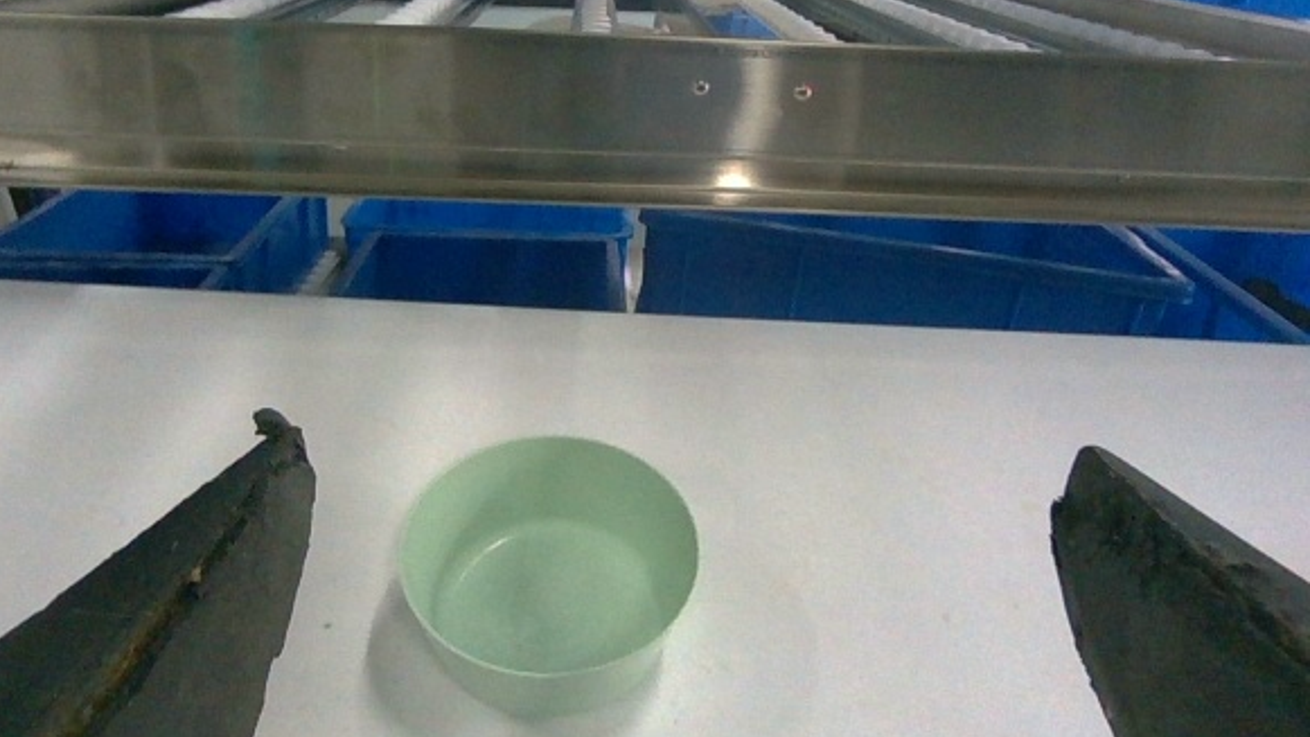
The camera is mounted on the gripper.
Camera distance of the green bowl? Answer in a sentence.
=> By my estimate, the green bowl is 410 millimeters from the camera.
Camera distance of the large blue bin at (1027, 276)? Answer in a sentence.
=> By my estimate, the large blue bin at (1027, 276) is 806 millimeters from the camera.
Does the green bowl measure wider than 210 millimeters across?
=> No.
